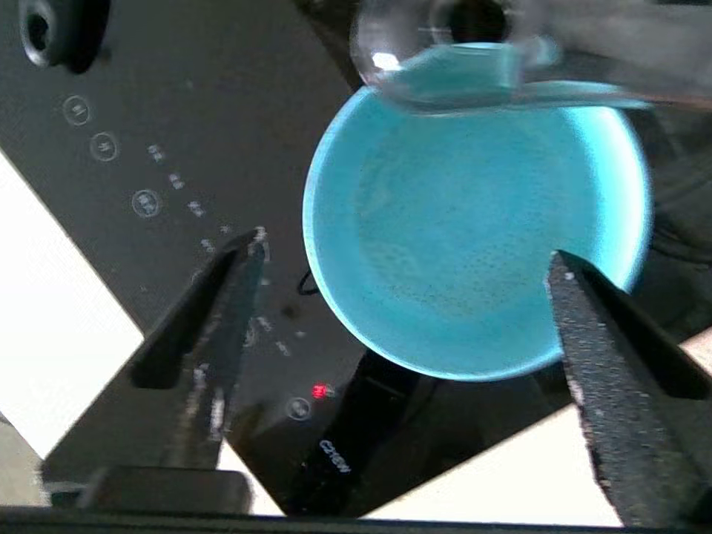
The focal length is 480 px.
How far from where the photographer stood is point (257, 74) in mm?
212

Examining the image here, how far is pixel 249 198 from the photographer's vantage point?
0.225 metres

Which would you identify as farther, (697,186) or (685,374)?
(697,186)

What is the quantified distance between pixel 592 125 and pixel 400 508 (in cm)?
21.8

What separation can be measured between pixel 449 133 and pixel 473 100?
0.283 feet

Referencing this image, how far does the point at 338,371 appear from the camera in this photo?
24.6cm

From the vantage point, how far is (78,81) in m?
0.217

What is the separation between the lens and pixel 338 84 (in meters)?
0.212

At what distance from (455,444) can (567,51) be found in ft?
0.670

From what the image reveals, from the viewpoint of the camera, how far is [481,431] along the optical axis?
25.5 centimetres

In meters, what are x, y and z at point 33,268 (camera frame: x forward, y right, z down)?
(0.242, -0.163, 0.001)

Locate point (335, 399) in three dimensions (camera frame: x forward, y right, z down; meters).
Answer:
(0.249, -0.011, 0.069)

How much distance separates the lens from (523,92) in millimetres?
121

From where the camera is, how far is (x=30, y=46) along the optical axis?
0.211m

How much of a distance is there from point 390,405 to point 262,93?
0.539 ft

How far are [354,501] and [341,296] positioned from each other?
144 millimetres

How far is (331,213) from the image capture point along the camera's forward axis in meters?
0.195

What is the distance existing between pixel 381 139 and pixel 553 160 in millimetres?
73

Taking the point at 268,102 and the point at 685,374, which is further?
the point at 268,102

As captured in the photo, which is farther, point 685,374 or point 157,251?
point 157,251

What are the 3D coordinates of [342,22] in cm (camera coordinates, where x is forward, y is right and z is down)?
(20.6, -0.6, -10.4)
